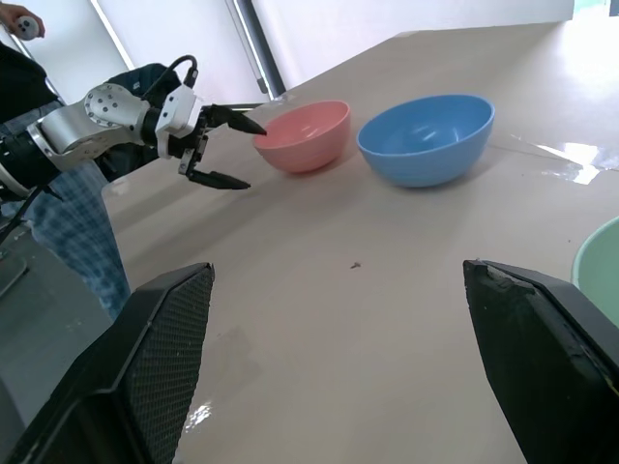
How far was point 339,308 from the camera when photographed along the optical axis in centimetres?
29.0

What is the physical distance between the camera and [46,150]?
0.423m

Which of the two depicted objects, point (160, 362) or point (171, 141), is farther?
point (171, 141)

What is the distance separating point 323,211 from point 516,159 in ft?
0.649

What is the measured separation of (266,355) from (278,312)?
39mm

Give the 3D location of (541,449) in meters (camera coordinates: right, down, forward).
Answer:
(0.043, 0.040, 0.069)

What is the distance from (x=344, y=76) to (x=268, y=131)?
0.353 m

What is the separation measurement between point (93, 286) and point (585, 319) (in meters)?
1.098

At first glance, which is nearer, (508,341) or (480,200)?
(508,341)

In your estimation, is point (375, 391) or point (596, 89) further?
point (596, 89)

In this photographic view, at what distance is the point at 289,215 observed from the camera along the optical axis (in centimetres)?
42.4

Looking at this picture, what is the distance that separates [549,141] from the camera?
0.379 metres

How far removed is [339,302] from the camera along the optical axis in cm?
29.5

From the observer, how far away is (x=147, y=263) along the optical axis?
0.443 m

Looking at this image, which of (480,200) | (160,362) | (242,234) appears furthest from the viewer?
(242,234)

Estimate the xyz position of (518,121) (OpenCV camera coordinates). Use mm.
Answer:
(245, -127, 429)

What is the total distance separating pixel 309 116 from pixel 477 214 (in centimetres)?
30.6

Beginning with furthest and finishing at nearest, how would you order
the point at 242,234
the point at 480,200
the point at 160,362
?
the point at 242,234
the point at 480,200
the point at 160,362

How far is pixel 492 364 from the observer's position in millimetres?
85

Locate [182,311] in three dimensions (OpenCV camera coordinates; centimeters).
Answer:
(-2.5, 1.6, 7.9)

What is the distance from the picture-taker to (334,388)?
24.1cm

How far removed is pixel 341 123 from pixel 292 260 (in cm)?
18.9

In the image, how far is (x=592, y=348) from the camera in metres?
0.060
